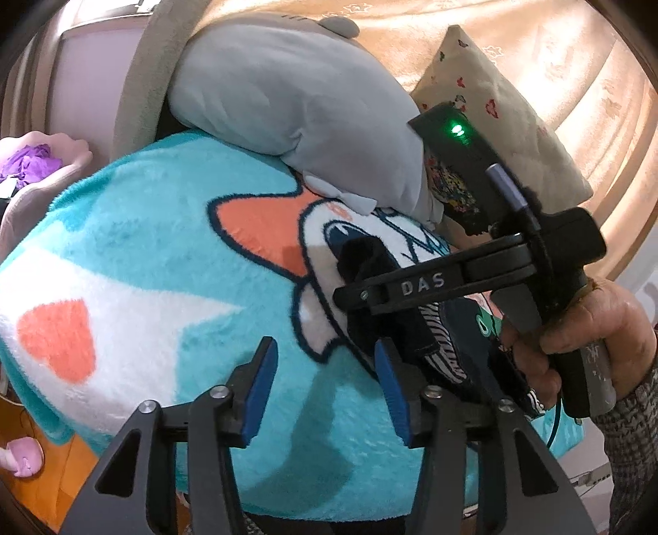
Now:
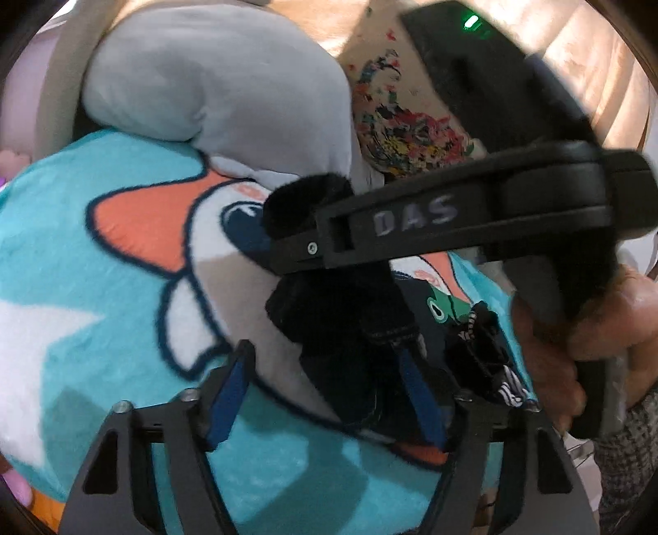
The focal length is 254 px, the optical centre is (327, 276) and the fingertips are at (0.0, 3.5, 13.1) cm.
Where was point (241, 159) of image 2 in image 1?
[330, 180]
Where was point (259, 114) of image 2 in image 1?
[352, 144]
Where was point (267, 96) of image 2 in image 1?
[361, 130]
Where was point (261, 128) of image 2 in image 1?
[352, 156]
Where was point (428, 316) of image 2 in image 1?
[476, 331]
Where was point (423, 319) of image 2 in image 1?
[468, 334]
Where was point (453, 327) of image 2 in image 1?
[494, 341]
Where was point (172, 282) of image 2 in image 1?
[301, 285]
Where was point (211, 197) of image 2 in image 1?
[312, 214]
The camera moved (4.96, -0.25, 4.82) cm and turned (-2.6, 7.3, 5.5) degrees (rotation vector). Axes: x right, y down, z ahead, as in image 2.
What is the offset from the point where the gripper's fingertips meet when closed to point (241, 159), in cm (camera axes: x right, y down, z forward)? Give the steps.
Same point in image 1: (330, 180)
Lens distortion: too large to triangulate
Depth by eye ~ 24.6 cm
Right of the camera ~ -9.4 cm
Down from the camera ~ -12.8 cm
Offset = (right, down, depth) - fingertips = (-9.4, -12.8, 24.6) - (0.0, 3.5, 13.1) = (-9.4, -16.3, 11.5) cm
Would closing now pinch that exact spot? no
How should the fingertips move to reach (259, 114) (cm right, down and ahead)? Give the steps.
Same point in image 1: (352, 144)
Lens distortion: too large to triangulate
Depth by eye ~ 21.1 cm
Right of the camera ~ -6.8 cm
Down from the camera ~ -16.3 cm
Offset = (right, down, depth) - fingertips = (-6.8, -16.3, 21.1) - (0.0, 3.5, 13.1) = (-6.8, -19.8, 8.0) cm
Would closing now pinch that exact spot? no
